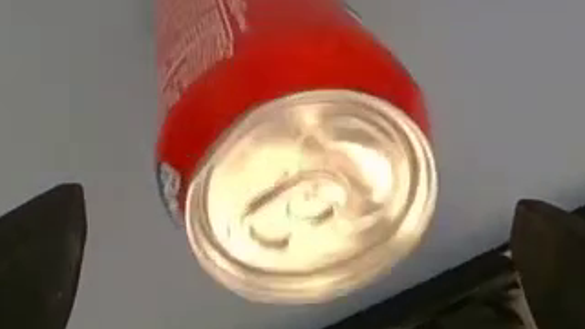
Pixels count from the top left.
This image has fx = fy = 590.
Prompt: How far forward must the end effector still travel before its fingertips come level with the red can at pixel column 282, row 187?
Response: 0.008 metres.

